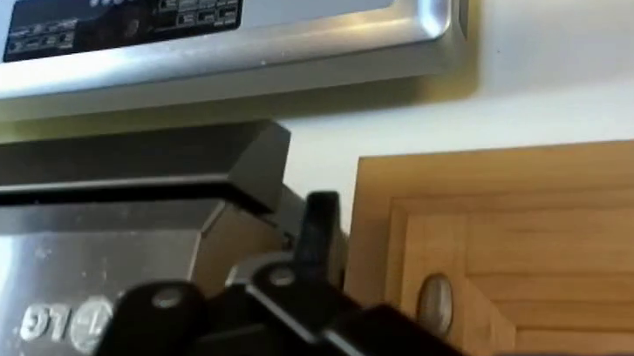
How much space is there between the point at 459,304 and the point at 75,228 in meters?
0.15

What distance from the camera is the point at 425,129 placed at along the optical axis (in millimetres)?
671

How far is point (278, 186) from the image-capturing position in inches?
10.15

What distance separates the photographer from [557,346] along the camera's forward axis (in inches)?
9.34

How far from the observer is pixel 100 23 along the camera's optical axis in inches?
28.20

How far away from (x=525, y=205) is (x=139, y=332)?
187 mm

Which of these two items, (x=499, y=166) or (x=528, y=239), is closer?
(x=528, y=239)

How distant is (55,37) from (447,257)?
0.62 metres

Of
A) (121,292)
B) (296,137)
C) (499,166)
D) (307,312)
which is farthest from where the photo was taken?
(296,137)

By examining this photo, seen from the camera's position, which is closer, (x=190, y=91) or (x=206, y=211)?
(x=206, y=211)

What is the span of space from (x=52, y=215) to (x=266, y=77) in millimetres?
395

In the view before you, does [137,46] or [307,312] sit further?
[137,46]

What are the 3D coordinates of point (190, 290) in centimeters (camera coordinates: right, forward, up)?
(-2.1, 11.5, -1.9)

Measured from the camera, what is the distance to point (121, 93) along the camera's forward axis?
2.310 ft

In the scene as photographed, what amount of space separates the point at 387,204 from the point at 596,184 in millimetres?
93

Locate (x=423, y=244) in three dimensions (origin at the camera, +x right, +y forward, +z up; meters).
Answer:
(0.045, 0.267, -0.028)

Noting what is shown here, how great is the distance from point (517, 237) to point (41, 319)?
17.5cm

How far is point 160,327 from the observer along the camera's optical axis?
0.10 m

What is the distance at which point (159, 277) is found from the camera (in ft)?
0.72

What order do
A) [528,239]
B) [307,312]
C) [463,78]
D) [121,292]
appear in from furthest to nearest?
1. [463,78]
2. [528,239]
3. [121,292]
4. [307,312]

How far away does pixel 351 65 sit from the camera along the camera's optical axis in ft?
1.95

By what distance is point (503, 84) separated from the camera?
0.65 m

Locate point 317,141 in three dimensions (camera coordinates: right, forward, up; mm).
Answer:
(1, 723, 41)
